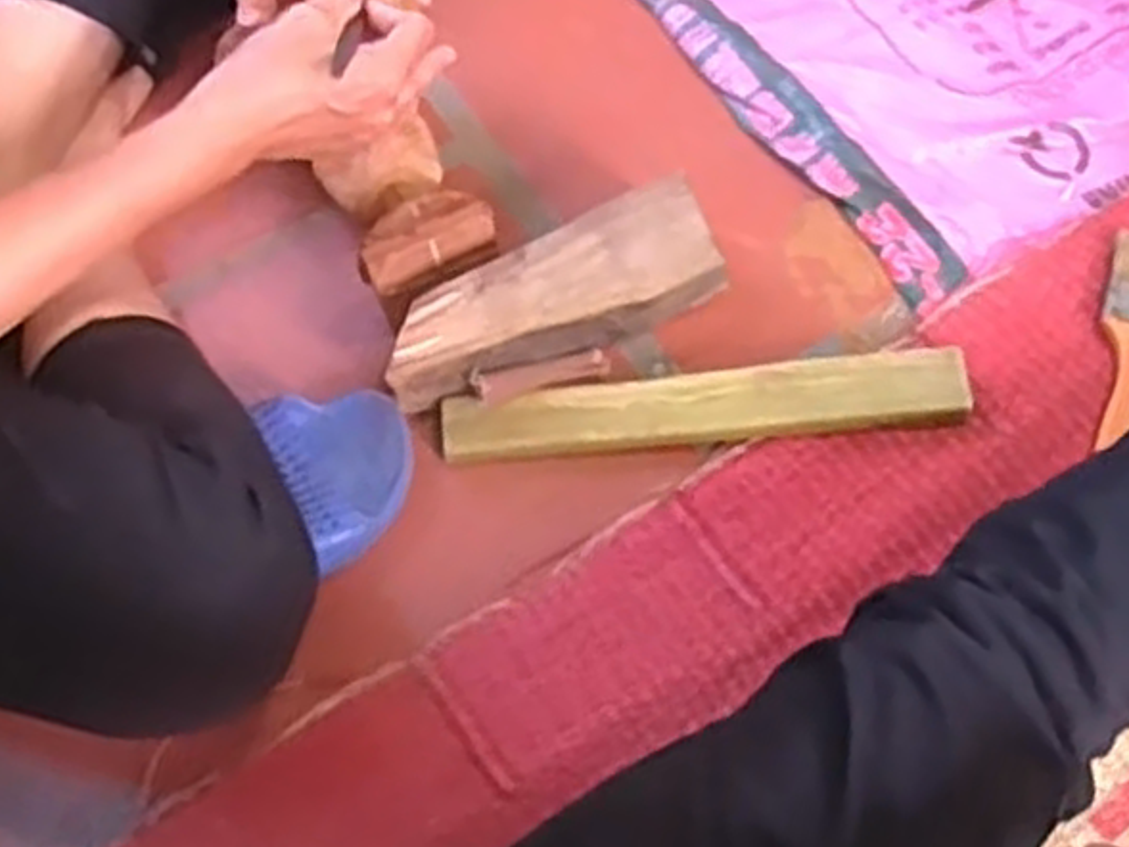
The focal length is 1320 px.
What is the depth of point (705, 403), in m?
0.713
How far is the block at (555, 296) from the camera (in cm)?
73.2
